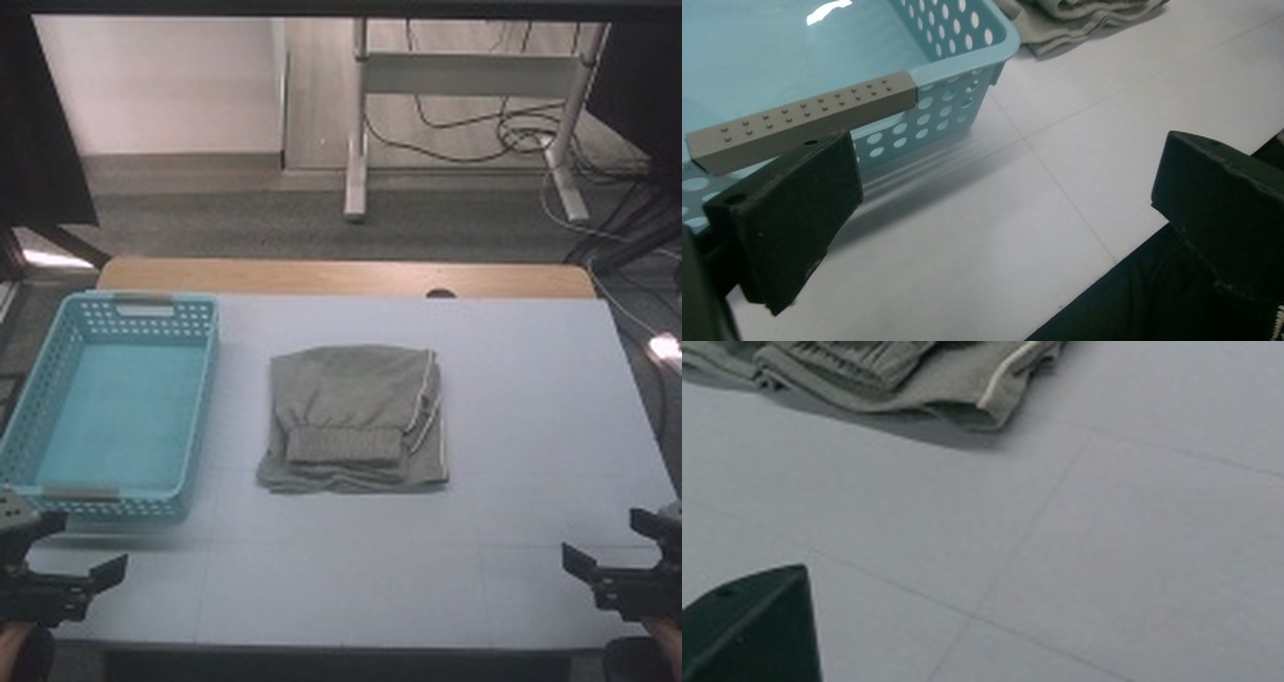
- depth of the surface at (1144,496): 24.2 centimetres
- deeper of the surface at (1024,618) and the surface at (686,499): the surface at (686,499)
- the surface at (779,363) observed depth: 32.8 centimetres
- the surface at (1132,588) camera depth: 21.9 centimetres
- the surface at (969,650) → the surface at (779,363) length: 17.7 centimetres
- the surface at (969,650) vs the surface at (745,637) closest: the surface at (745,637)
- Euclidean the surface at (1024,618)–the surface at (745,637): 15.2 centimetres
